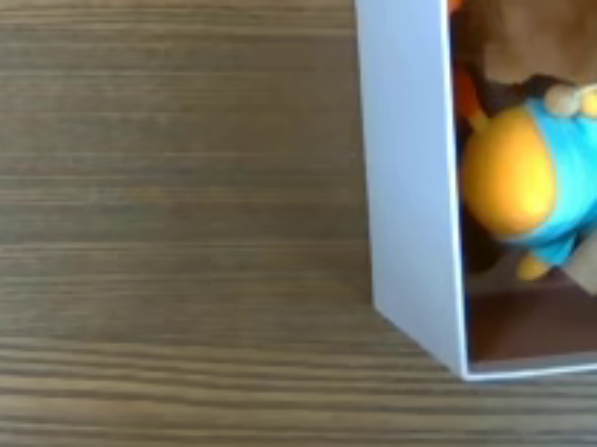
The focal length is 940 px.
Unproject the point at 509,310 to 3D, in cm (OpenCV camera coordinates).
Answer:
(7.3, 3.0, 35.1)

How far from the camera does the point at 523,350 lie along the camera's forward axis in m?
0.306

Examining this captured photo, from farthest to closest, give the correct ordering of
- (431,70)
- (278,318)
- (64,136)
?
(278,318)
(64,136)
(431,70)

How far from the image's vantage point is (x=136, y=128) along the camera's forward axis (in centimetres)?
35.0

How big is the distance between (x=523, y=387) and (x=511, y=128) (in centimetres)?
11.6

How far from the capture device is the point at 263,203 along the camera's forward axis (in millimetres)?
363

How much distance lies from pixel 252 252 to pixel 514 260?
0.326 feet

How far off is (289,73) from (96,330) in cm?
12.3

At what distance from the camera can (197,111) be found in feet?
1.159

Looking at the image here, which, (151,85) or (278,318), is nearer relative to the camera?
(151,85)

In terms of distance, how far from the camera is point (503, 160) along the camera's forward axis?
0.332 meters

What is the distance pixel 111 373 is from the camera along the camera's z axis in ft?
1.186

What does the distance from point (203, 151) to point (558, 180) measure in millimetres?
126

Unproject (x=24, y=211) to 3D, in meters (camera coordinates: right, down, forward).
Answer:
(-0.104, -0.004, 0.346)

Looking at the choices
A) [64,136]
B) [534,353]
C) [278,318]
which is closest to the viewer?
[534,353]

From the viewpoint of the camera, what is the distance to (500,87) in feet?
1.153

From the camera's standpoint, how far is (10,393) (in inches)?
13.97

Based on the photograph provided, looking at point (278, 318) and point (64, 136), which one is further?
point (278, 318)

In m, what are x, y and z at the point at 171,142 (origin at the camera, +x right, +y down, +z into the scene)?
(-0.049, -0.031, 0.353)

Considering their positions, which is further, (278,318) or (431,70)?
(278,318)

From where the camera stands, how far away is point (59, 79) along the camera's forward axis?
341 millimetres

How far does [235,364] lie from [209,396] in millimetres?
16

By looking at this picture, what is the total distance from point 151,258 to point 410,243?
9.9cm
